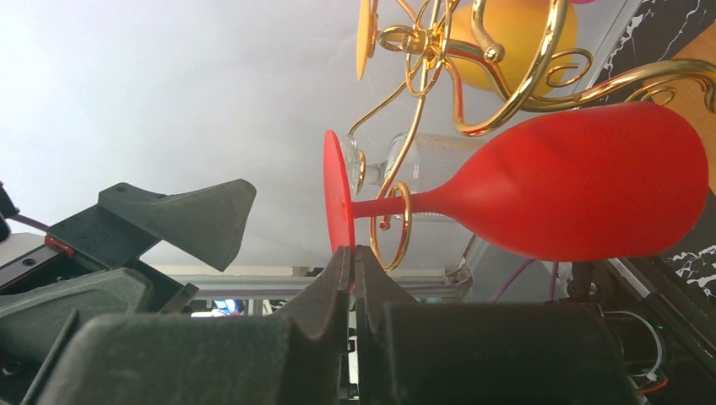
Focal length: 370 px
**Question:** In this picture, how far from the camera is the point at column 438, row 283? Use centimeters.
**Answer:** 72.9 centimeters

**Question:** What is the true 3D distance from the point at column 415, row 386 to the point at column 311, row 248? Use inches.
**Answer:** 25.0 inches

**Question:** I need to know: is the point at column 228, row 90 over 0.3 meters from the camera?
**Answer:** yes

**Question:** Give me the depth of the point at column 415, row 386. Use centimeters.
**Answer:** 3.0 centimeters

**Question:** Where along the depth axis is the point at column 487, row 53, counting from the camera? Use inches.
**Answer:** 4.3 inches

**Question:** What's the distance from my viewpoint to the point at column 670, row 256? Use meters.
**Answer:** 0.367 meters

